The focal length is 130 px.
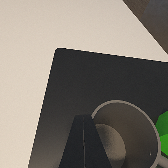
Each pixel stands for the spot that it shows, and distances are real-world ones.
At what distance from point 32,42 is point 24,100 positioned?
15.4 centimetres

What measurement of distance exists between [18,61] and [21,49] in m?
0.035

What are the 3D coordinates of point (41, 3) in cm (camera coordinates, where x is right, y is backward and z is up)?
(-13.9, -41.7, 26.1)

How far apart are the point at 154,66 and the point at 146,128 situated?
0.223 metres

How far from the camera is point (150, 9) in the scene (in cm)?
168.4

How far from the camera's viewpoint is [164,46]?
1.544 m

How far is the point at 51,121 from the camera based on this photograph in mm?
205

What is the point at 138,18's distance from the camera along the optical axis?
248.5 centimetres

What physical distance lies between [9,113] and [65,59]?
0.153 m

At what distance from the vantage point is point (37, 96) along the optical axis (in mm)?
227

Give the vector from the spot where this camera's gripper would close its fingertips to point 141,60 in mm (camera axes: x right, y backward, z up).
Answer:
(145, -209, 90)

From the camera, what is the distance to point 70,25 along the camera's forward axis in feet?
1.218

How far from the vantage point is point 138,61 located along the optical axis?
324 mm

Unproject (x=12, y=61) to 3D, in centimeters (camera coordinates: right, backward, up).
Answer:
(-14.7, -26.3, 4.6)

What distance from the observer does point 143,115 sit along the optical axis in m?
0.147

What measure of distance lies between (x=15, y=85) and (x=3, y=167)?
0.126 meters

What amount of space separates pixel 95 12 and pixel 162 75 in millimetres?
295

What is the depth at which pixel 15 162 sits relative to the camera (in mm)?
168

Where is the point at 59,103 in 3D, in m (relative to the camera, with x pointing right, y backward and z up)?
(-0.043, -0.226, -0.034)
